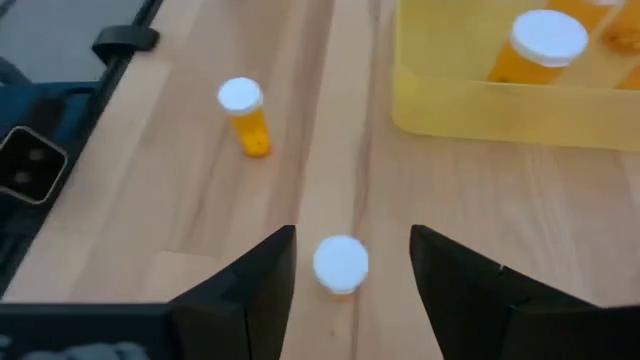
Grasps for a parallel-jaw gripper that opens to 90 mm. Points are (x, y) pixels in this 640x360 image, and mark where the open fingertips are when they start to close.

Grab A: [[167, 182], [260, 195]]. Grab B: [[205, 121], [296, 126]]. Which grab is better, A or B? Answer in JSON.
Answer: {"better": "B", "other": "misses"}

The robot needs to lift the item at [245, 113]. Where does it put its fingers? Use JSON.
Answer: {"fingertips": [[217, 134], [282, 112]]}

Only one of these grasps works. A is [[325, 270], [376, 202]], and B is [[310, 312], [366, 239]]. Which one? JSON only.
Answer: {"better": "B", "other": "finger_hits_object"}

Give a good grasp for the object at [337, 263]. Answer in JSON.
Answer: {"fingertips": [[297, 269], [382, 280]]}

